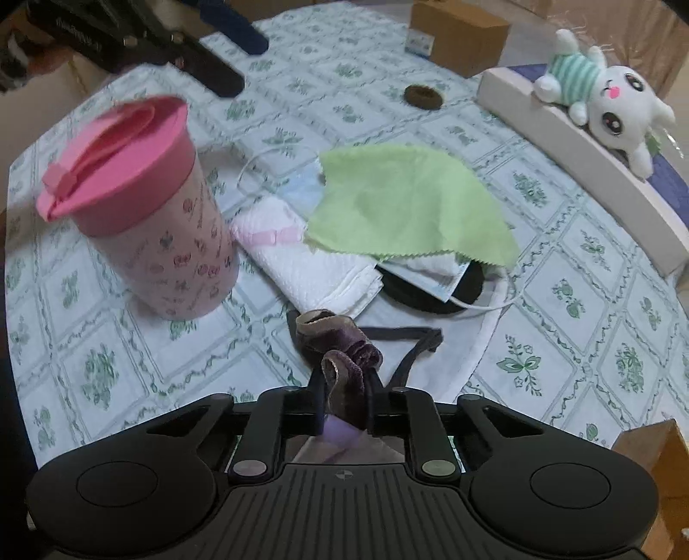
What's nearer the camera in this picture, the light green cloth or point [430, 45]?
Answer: the light green cloth
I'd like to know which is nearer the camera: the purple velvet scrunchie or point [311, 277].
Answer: the purple velvet scrunchie
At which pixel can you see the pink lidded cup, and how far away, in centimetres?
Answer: [142, 207], 12 cm
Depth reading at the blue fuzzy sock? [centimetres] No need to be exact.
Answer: blue fuzzy sock not found
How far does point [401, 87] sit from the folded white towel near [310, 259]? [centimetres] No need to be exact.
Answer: roughly 32 cm
